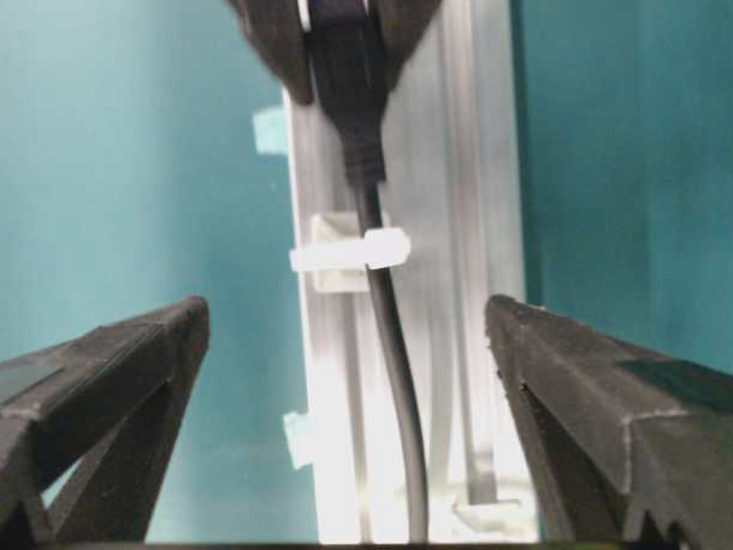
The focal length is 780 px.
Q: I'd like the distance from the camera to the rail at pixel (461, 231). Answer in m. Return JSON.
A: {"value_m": 0.210}
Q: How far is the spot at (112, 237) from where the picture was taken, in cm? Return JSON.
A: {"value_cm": 23.4}
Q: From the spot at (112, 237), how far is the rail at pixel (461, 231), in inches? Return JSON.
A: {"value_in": 4.1}
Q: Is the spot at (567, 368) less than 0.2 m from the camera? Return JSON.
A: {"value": true}
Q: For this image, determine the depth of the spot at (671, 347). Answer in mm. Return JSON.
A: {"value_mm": 236}
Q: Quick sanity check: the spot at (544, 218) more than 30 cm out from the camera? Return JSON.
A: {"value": false}
